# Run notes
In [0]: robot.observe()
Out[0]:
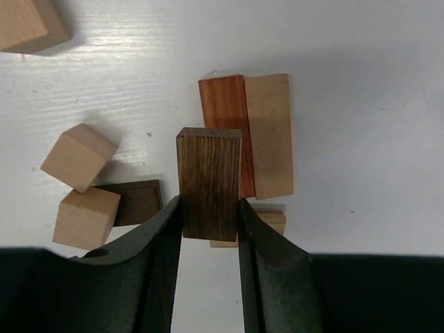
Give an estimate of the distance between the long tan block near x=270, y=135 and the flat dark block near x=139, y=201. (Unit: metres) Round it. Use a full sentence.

A straight line from the long tan block near x=270, y=135 to the flat dark block near x=139, y=201 would be 0.10 m long.

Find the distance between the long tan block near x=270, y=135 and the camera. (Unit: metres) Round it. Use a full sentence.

The estimated depth of the long tan block near x=270, y=135 from the camera is 0.19 m.

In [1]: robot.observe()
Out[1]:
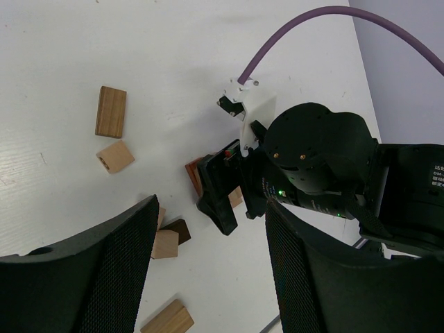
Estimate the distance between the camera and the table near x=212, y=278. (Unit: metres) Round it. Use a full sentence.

Along the camera's viewing axis, the table near x=212, y=278 is 0.41 m out.

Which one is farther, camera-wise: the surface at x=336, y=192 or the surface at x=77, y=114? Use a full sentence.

Measured from the camera, the farther of the surface at x=336, y=192 and the surface at x=77, y=114 is the surface at x=77, y=114.

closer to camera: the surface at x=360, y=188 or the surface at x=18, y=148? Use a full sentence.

Of the two, the surface at x=360, y=188 and the surface at x=18, y=148, the one nearest the camera is the surface at x=360, y=188.

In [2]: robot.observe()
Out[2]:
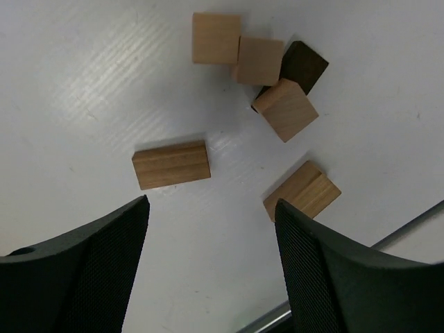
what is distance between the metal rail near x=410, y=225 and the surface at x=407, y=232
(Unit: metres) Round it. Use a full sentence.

The 3D distance between the metal rail near x=410, y=225 and the surface at x=407, y=232 comes to 0.01 m.

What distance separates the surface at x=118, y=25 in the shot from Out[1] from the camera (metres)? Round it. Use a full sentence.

The camera's distance to the surface at x=118, y=25 in the shot from Out[1] comes out to 0.35 m.

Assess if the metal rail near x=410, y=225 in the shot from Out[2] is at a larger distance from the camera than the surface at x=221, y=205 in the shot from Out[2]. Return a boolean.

True

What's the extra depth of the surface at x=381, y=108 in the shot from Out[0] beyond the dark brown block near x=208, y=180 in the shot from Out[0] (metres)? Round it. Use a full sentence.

Along the optical axis, the surface at x=381, y=108 in the shot from Out[0] is offset behind the dark brown block near x=208, y=180 in the shot from Out[0] by 0.08 m.

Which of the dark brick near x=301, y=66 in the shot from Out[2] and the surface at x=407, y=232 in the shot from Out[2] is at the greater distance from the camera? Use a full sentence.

Of the dark brick near x=301, y=66 in the shot from Out[2] and the surface at x=407, y=232 in the shot from Out[2], the camera is farther from the surface at x=407, y=232 in the shot from Out[2].

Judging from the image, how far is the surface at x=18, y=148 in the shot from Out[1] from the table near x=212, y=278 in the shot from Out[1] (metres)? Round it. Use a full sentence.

The surface at x=18, y=148 in the shot from Out[1] and the table near x=212, y=278 in the shot from Out[1] sit about 0.31 m from each other.

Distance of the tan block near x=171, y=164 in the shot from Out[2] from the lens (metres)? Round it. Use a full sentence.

Looking through the camera, the tan block near x=171, y=164 in the shot from Out[2] is about 0.22 m away.

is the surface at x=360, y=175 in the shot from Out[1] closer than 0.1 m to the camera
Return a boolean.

False

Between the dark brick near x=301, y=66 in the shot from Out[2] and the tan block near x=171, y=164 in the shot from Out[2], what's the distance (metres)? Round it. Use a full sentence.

Between the dark brick near x=301, y=66 in the shot from Out[2] and the tan block near x=171, y=164 in the shot from Out[2], the distance is 0.12 m.

